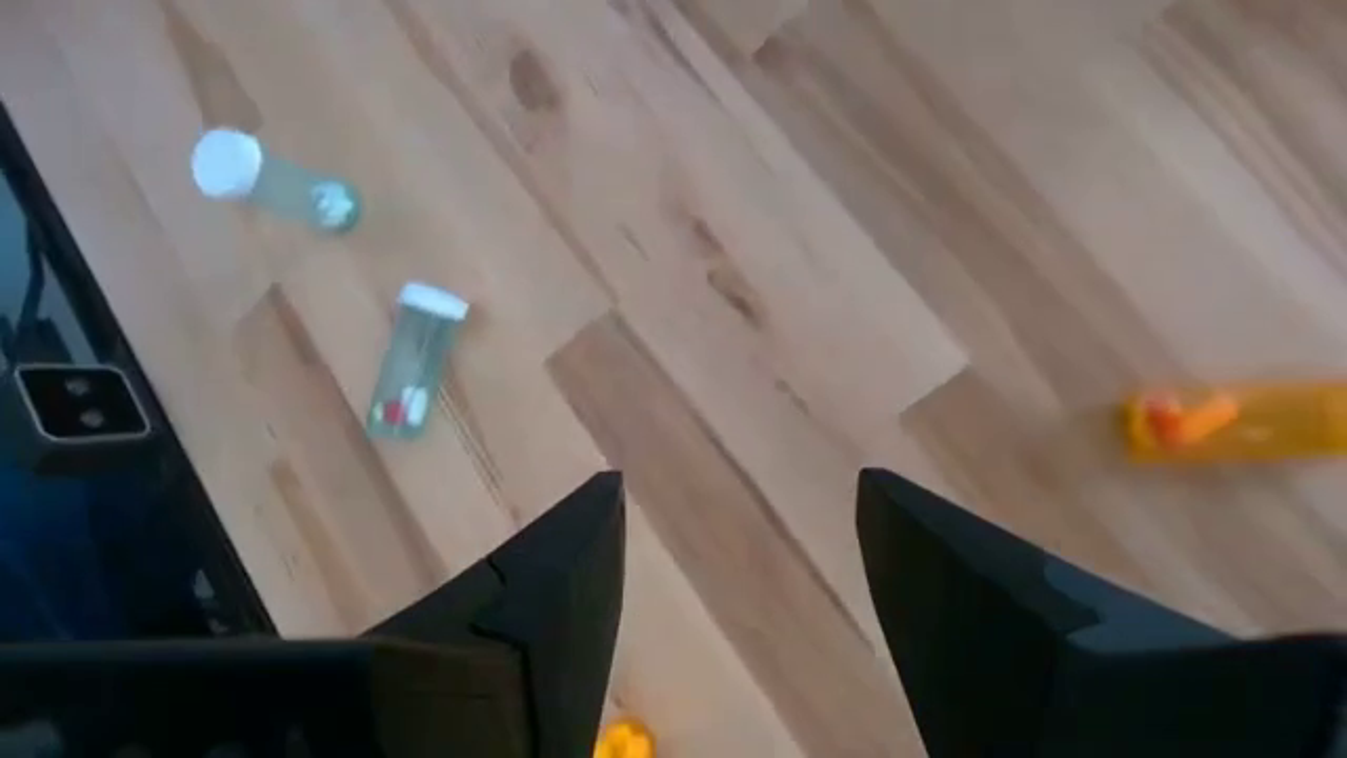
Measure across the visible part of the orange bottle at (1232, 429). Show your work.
Physical size ≈ 2.4 cm
Edges: (1230, 385), (1234, 461)
Size in the image = √((1234 - 1230)² + (461 - 385)²) = 76 px
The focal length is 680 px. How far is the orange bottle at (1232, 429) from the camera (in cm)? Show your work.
Distance from the camera = focal length × physical size / size in the image = 680 × 2.4 / 76 = 21.5 cm
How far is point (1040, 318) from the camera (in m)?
0.23
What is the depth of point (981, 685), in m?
0.07
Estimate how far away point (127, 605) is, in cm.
34.2
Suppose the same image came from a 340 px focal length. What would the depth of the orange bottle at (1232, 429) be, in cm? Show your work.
Distance from the camera = focal length × physical size / size in the image = 340 × 2.4 / 76 = 10.7 cm
